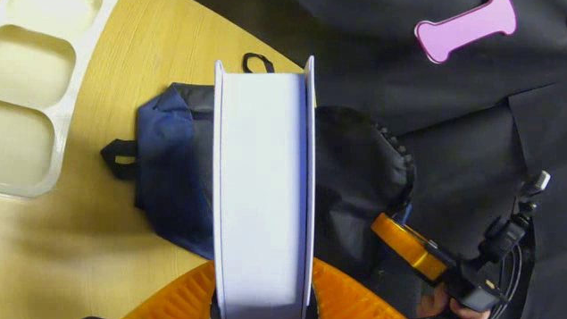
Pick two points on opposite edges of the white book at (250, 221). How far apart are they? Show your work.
True size ≈ 4.0 cm
Opposite edges: (215, 221), (313, 222)
Apparent size = sqrt((313 - 215)^2 + (222 - 221)^2) = 98 px
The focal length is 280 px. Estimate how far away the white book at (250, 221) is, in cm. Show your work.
Distance from the camera = focal length * true size / apparent size = 280 * 4.0 / 98 = 11.4 cm
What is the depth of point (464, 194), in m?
0.801
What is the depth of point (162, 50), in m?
0.442
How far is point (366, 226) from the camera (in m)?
0.308
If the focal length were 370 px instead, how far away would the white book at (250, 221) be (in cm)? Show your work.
Distance from the camera = focal length * true size / apparent size = 370 * 4.0 / 98 = 15.1 cm
